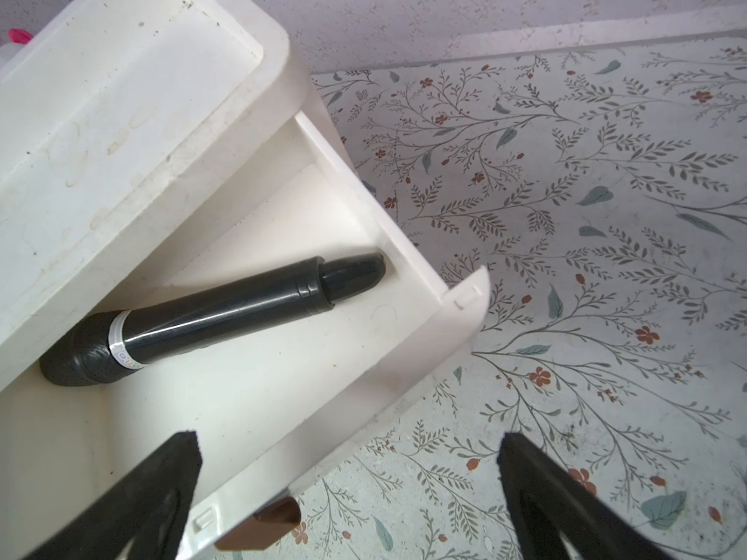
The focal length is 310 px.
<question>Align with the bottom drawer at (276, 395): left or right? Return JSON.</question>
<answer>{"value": "left"}</answer>
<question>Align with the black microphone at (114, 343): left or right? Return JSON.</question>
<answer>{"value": "left"}</answer>
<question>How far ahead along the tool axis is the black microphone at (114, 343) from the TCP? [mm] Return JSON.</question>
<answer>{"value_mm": 91}</answer>
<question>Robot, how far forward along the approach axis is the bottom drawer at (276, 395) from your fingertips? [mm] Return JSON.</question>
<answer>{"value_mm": 75}</answer>
